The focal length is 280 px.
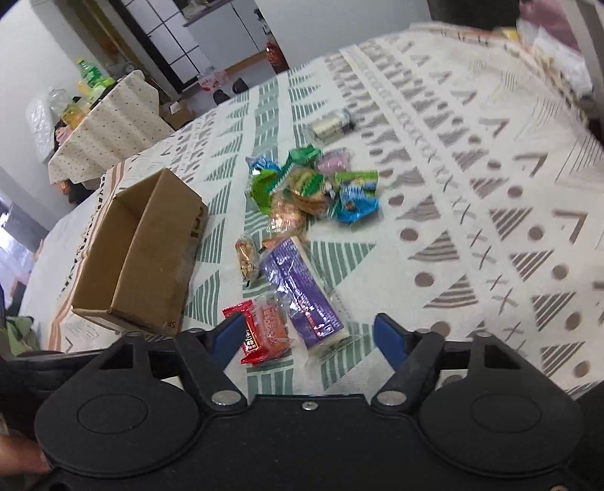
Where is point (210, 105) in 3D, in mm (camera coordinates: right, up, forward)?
(-860, 1231, 2107)

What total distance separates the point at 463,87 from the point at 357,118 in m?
0.186

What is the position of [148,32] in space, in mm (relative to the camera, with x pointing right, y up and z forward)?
(-1893, 2526, 2156)

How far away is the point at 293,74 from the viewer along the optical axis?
611 mm

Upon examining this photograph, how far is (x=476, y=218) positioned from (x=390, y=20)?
1.638m

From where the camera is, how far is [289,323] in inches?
10.57

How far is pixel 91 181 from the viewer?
1.162m

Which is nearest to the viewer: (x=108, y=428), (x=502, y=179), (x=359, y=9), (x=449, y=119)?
(x=108, y=428)

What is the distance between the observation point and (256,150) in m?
0.465

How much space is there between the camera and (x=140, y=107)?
88.1cm

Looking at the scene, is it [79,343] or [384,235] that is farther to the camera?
[79,343]

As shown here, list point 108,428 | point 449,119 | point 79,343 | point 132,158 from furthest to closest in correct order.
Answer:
1. point 132,158
2. point 79,343
3. point 449,119
4. point 108,428

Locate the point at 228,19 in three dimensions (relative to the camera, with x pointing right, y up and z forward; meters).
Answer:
(-0.775, 2.169, 1.942)

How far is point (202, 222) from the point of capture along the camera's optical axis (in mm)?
387

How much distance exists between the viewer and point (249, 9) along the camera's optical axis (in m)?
1.880

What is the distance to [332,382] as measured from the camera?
0.721 ft

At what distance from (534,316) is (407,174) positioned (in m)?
0.202

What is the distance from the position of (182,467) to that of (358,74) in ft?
1.986

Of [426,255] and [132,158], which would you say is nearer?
[426,255]

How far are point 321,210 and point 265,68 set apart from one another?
7.854ft

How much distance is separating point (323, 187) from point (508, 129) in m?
0.252

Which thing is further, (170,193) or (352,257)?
(170,193)

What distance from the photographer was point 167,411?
0.047 m
